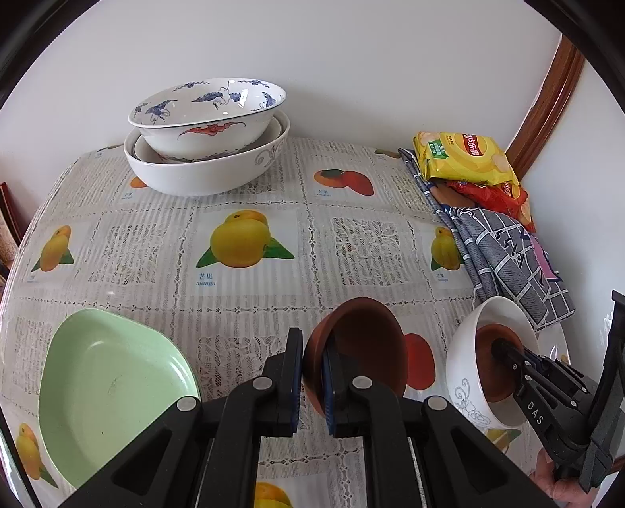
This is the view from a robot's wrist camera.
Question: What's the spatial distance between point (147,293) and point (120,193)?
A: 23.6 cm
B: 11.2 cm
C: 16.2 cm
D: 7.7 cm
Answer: C

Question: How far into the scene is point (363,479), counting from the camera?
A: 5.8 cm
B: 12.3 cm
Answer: B

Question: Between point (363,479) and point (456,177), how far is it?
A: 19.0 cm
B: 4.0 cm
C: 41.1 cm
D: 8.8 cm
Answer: C

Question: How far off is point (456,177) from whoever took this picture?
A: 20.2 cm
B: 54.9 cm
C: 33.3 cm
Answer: C

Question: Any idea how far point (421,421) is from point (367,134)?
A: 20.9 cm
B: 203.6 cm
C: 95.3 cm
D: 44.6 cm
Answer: D

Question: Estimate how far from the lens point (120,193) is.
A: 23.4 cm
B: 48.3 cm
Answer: A

